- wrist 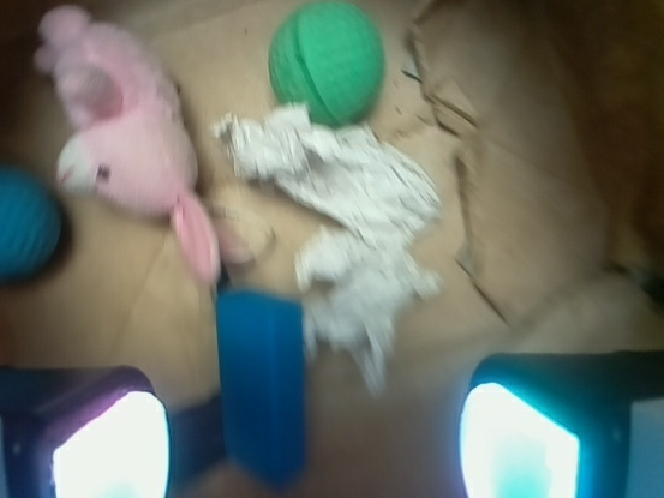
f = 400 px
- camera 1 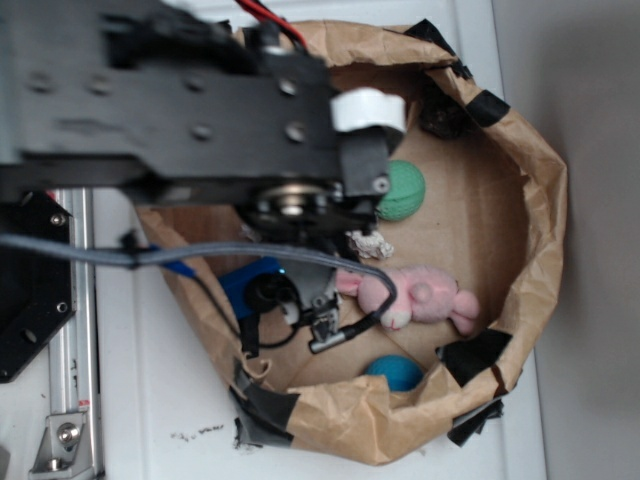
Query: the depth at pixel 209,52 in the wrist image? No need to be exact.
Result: Its depth is about 155mm.
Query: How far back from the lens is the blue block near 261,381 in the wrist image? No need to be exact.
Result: That's 123mm.
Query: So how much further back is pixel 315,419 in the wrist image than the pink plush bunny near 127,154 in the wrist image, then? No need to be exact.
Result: Just about 37mm.
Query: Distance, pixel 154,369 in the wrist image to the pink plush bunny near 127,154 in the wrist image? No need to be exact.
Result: Approximately 86mm.
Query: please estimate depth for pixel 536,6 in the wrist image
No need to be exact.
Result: Estimated at 159mm.
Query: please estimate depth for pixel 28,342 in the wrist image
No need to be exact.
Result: Depth: 148mm.
